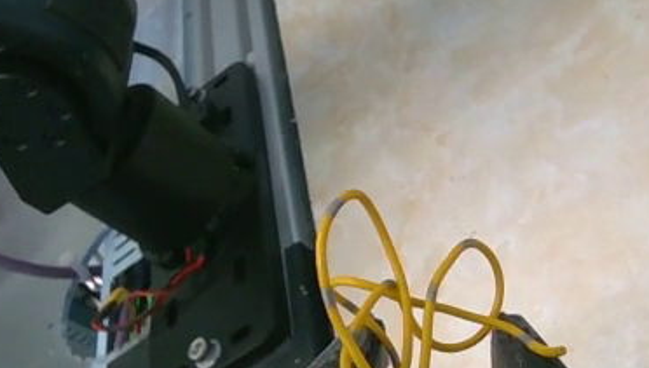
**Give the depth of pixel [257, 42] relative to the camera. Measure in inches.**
18.5 inches.

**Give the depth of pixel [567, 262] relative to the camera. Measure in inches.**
9.5 inches.

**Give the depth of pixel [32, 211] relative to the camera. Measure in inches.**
21.1 inches.

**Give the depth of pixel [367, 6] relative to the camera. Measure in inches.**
16.3 inches.

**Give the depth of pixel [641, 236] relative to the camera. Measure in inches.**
9.0 inches.

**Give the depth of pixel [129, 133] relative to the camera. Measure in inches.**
13.0 inches.

